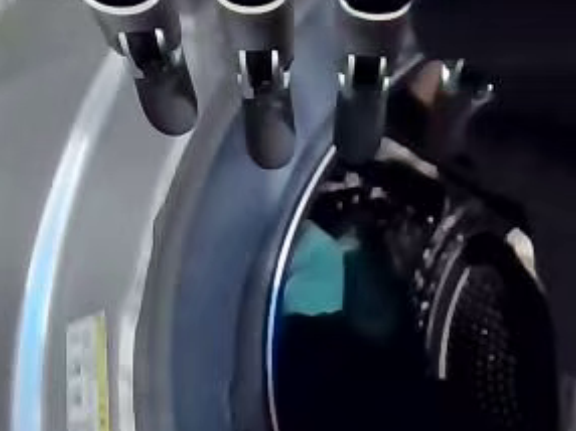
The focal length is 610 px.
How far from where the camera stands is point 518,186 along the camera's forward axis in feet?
0.198

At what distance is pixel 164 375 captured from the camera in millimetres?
251

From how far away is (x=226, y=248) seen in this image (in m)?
0.285

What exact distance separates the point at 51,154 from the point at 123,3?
7.71 inches

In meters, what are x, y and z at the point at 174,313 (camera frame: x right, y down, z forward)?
(-0.046, 0.041, 0.263)

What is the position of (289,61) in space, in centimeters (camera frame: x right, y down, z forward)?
(0.1, -4.0, 16.2)

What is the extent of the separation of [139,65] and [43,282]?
17.5cm

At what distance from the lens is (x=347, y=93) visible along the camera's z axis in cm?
16.7

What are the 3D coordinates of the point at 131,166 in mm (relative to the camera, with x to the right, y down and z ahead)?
(-68, -22, 289)

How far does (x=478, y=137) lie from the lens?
66 mm

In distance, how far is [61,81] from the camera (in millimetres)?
329

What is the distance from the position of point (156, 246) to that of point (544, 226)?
0.223 m

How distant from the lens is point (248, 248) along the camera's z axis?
293 mm

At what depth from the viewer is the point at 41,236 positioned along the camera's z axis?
315mm

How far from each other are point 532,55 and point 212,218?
0.231m

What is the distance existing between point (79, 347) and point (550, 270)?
0.258 metres

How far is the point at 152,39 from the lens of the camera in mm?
160

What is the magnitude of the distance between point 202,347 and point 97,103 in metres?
0.126
